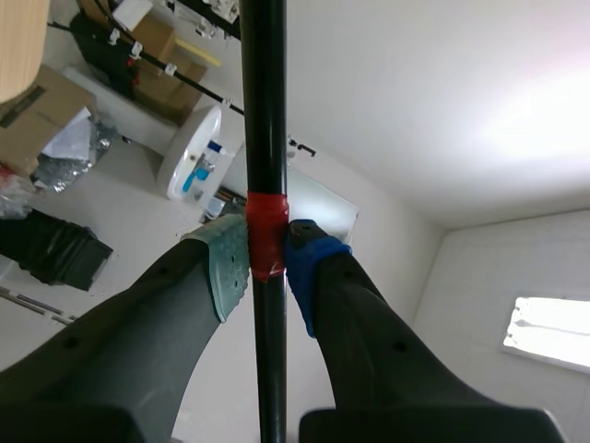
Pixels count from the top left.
The camera sees the spot at (492, 49) at a depth of 1.2 meters.
Measured from the camera, the spot at (495, 375) is 1.7 meters away.
The spot at (462, 67) and the spot at (495, 375) sit about 1.4 meters from each other.
